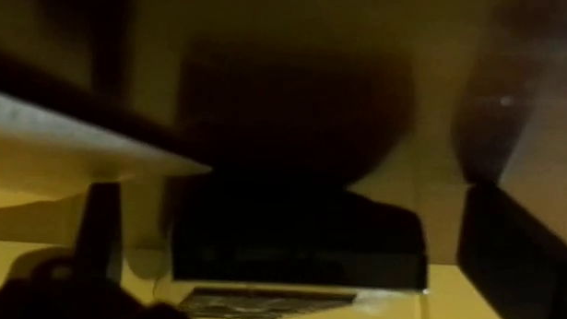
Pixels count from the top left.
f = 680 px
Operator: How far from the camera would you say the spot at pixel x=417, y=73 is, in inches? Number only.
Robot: 3.8
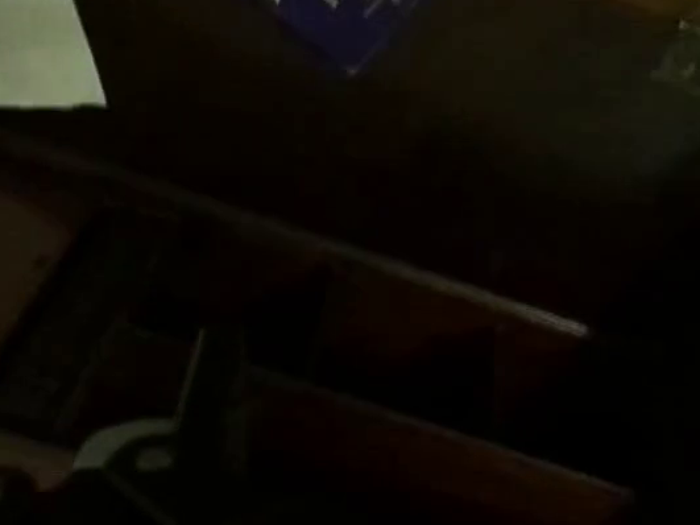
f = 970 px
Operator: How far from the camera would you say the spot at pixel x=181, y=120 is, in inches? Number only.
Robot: 25.6
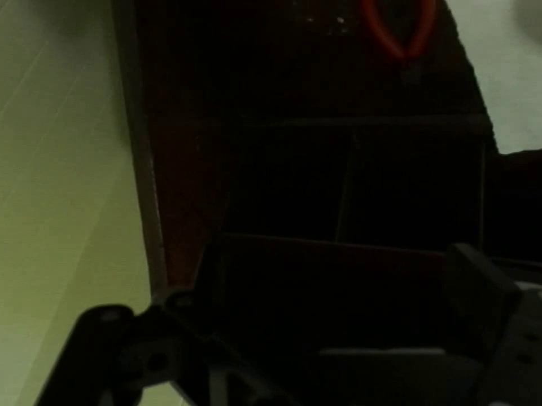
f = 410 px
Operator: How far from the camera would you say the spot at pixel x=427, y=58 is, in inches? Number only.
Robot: 13.0
